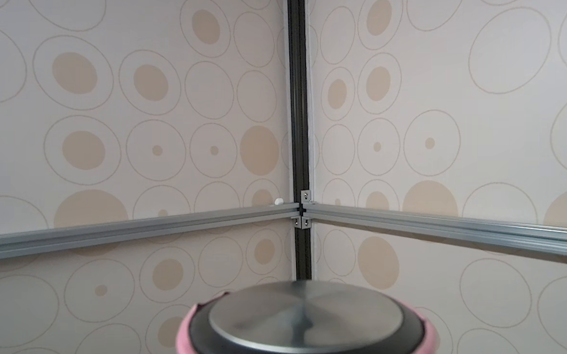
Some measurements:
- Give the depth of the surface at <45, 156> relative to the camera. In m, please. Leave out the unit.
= 0.533
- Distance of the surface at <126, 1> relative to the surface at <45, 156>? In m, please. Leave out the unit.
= 0.277
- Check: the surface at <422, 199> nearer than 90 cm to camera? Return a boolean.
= true
